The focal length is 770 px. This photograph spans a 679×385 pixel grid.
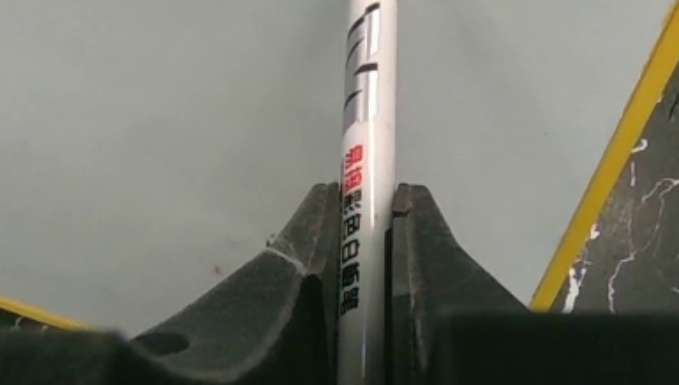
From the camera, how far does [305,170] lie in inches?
8.83

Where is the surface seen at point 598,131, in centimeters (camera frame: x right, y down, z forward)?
(6.5, -1.5, 18.5)

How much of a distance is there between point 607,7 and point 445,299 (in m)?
0.103

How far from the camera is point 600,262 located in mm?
344

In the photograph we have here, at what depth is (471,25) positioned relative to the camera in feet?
0.578

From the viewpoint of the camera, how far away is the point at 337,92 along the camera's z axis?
0.202m

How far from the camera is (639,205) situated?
345 mm

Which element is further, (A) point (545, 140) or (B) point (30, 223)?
(B) point (30, 223)

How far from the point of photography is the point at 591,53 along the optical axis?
171mm

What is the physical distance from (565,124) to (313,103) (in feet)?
0.220

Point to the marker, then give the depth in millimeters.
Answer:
(367, 85), 141 millimeters

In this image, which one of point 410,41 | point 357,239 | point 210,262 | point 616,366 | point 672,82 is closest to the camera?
point 616,366

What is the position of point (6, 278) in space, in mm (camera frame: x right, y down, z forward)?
(-126, 32, 309)

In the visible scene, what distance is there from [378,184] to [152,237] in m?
0.151

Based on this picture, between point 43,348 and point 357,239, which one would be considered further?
point 357,239

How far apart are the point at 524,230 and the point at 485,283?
125 mm

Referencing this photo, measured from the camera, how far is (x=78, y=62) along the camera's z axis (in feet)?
0.738

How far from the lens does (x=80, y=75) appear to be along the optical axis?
8.98 inches
